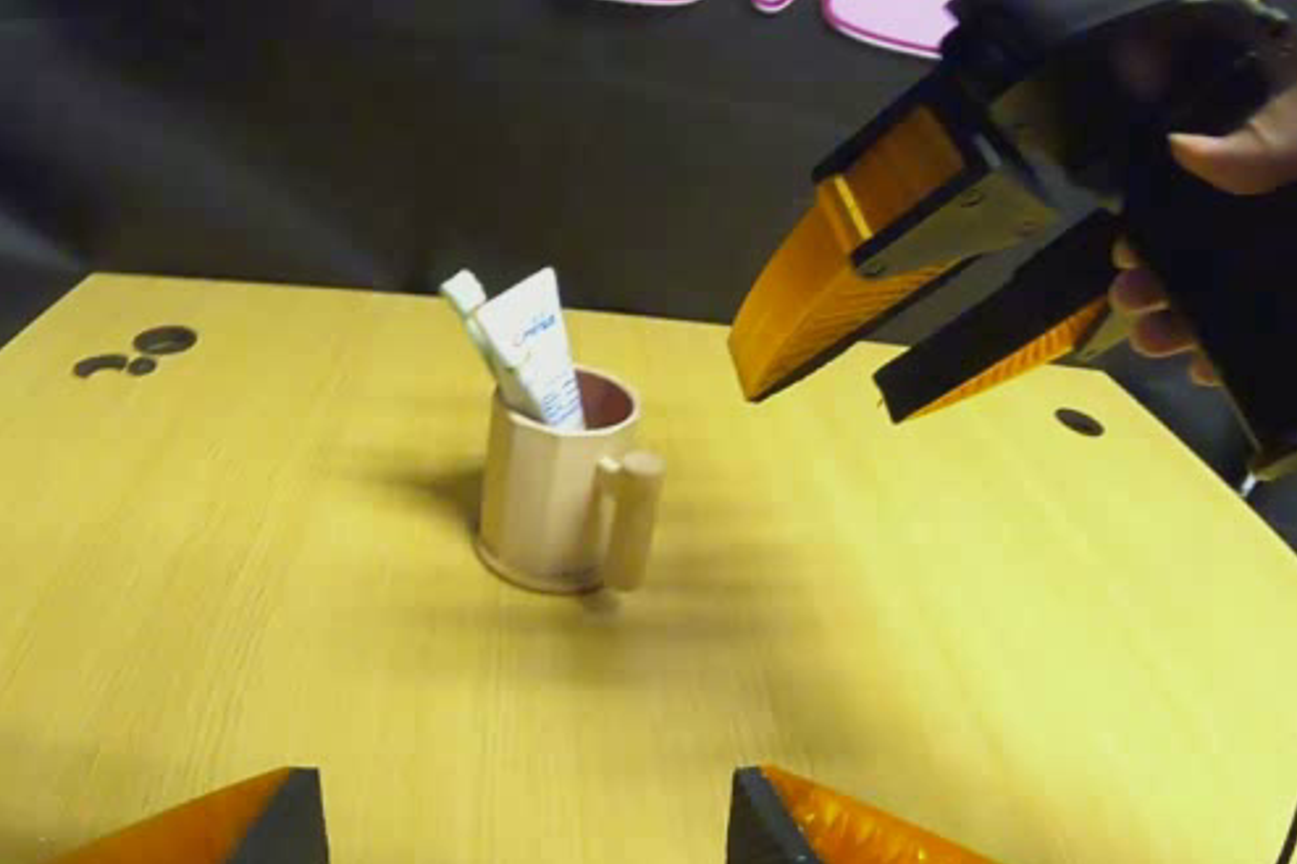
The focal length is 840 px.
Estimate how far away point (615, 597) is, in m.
0.426
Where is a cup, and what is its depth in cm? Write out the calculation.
Location: (571, 479)
Opposite edges: (483, 469), (658, 491)
Span in pixels = √((658 - 483)² + (491 - 469)²) = 176 px
Actual span ≈ 8.6 cm
Distance from the camera = focal length · actual span / span in pixels = 840 · 8.6 / 176 = 41.0 cm
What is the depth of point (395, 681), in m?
0.352
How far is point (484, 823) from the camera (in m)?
0.289
